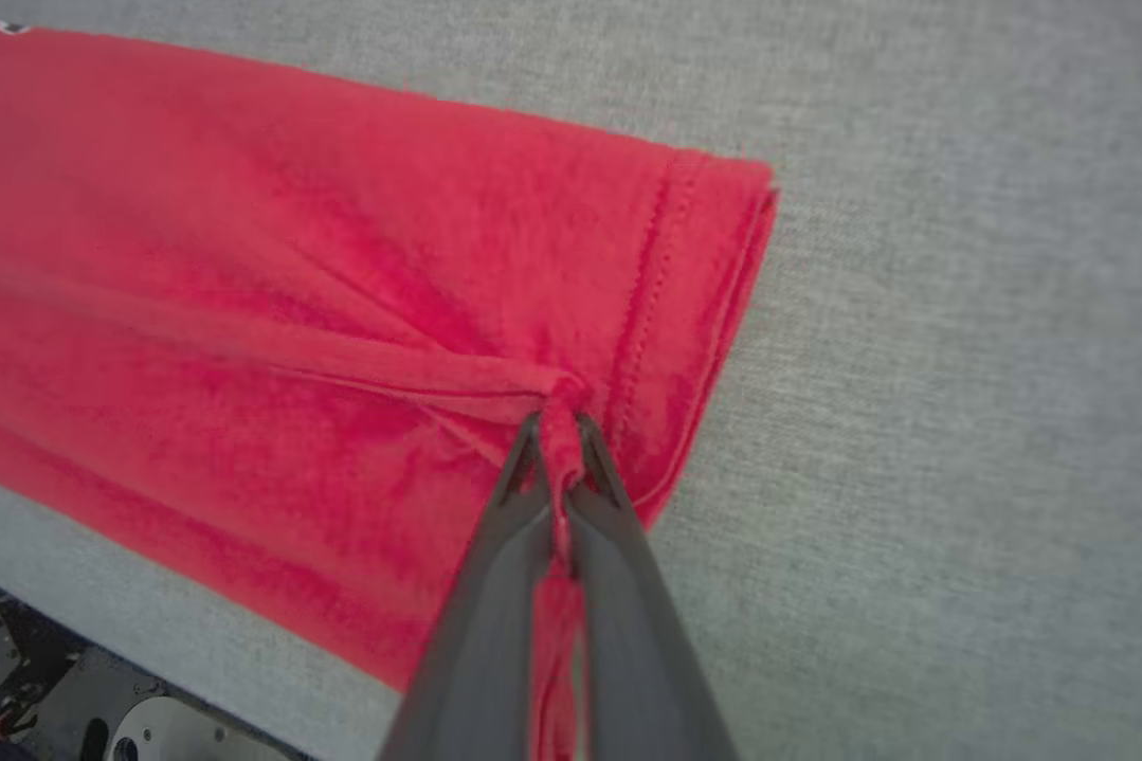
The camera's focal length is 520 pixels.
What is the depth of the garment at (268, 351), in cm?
13.9
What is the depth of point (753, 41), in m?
0.12
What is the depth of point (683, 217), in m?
0.11
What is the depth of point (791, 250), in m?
0.11
